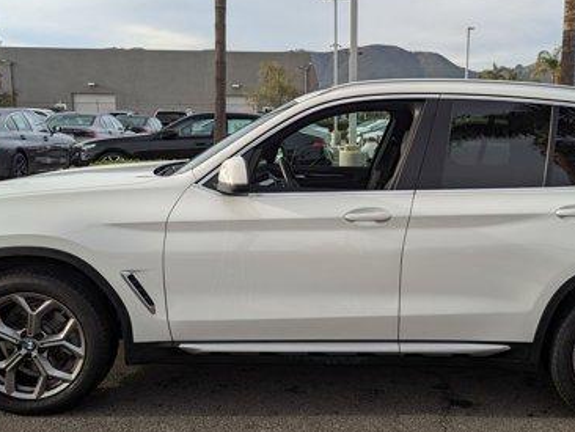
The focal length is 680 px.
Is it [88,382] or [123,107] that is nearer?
[88,382]

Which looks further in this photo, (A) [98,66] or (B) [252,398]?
(A) [98,66]

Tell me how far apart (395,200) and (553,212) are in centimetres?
81

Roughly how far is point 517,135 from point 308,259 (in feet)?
4.19

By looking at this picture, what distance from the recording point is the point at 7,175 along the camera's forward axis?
1316cm

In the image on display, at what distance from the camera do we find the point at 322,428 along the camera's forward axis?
3570mm

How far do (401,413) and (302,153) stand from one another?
76.0 inches

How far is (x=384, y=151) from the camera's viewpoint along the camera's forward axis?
4.00 meters

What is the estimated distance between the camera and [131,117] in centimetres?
3002

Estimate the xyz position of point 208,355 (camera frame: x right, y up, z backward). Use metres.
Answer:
(-0.41, -0.73, -3.59)

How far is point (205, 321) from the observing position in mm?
3543

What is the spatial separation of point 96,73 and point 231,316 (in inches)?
2235

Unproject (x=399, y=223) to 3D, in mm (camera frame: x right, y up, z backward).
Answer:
(565, -39, -3383)

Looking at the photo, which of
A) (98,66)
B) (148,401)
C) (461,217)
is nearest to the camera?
(461,217)

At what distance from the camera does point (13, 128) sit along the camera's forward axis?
44.5 ft

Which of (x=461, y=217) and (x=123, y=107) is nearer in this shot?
(x=461, y=217)

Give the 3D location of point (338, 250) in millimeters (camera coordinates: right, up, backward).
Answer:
(259, -173, -3413)

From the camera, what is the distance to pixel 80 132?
18434 mm

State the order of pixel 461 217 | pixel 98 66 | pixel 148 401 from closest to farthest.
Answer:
pixel 461 217 → pixel 148 401 → pixel 98 66

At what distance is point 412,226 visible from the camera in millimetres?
3378

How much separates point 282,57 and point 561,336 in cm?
5376

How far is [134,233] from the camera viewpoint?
353cm

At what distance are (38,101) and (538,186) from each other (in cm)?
5826
